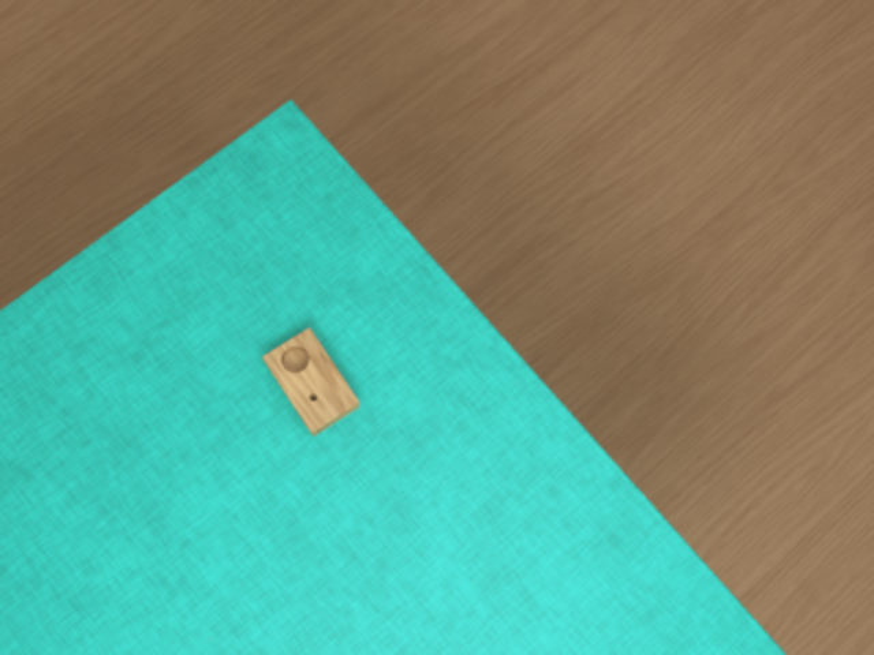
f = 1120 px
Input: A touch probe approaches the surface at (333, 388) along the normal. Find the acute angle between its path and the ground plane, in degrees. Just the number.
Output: 90
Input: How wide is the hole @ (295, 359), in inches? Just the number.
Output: 1
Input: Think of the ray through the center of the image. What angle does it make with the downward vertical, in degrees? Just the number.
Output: 16
